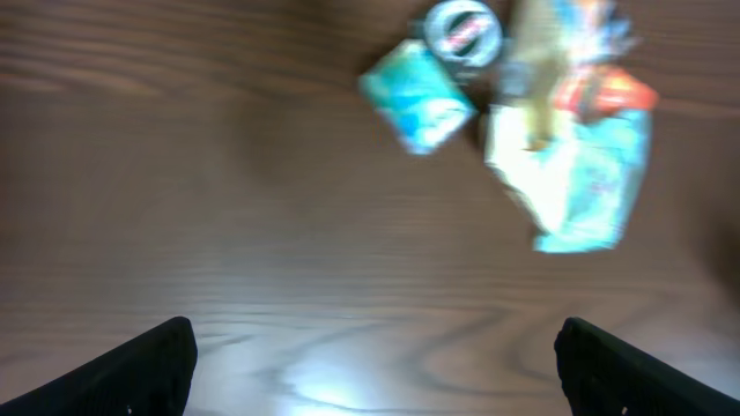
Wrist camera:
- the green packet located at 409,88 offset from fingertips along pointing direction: 0.220 meters.
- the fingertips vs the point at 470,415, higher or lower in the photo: Higher.
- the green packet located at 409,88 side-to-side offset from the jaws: 0.028 meters to the right.
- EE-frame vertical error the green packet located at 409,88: 0.030 meters up.
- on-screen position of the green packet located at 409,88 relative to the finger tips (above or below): Above.
